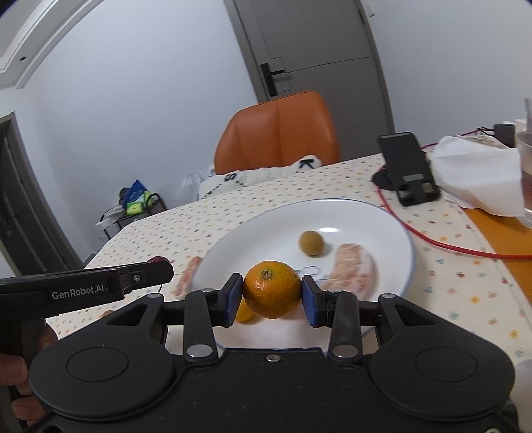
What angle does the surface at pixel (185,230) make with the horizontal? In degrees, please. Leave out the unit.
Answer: 0
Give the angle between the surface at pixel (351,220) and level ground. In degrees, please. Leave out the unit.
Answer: 46
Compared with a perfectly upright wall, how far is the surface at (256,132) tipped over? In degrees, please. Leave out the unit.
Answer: 20
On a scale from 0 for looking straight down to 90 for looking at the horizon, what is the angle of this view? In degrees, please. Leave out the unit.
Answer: 64
